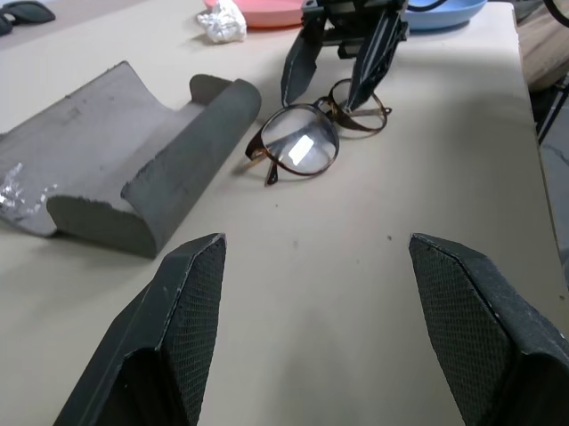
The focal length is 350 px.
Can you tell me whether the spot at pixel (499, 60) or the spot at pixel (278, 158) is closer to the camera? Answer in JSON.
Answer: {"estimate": "spot at pixel (278, 158)"}
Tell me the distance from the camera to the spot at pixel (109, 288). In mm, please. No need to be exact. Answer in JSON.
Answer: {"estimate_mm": 161}
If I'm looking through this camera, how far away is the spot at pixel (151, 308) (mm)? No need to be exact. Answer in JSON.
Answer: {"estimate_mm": 66}
